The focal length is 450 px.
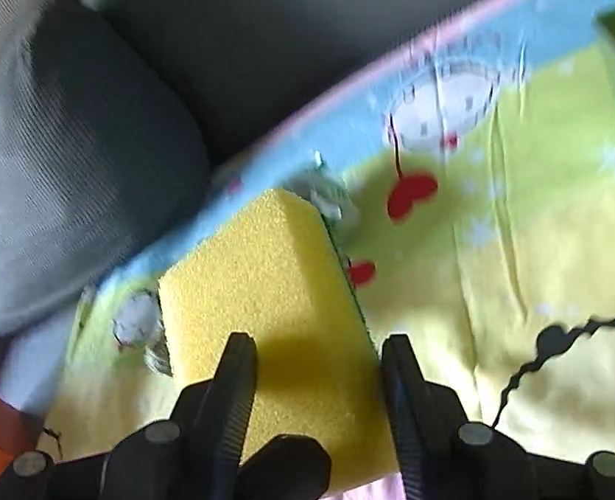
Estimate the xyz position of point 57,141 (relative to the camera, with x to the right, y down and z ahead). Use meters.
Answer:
(-0.283, -0.119, 0.443)

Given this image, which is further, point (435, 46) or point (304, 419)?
point (435, 46)

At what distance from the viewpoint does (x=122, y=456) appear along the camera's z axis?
71 mm

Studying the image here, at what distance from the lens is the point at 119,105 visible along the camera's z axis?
46.1cm

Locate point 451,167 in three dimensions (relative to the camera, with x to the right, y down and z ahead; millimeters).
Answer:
(92, -53, 275)

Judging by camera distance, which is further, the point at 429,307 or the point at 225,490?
the point at 429,307

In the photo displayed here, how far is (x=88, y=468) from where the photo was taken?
0.241 ft

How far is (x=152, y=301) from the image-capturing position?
1.521 feet

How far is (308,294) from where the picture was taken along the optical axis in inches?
4.59

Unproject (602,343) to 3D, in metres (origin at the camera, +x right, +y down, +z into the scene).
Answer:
(0.122, 0.040, 0.157)

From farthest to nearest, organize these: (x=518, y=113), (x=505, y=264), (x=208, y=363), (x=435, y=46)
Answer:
(x=435, y=46)
(x=518, y=113)
(x=505, y=264)
(x=208, y=363)

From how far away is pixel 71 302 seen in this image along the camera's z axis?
59.6 centimetres

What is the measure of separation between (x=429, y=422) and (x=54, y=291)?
62.7cm

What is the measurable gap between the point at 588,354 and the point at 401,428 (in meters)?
0.120

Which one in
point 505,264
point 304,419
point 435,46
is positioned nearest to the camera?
point 304,419

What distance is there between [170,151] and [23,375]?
47.3cm

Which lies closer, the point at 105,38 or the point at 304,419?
the point at 304,419

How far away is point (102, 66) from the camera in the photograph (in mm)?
453

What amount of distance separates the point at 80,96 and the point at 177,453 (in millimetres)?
475

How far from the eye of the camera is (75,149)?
0.448 m

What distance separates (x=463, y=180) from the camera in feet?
0.855

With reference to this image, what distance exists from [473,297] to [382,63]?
0.970 feet

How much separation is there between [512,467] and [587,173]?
188 millimetres
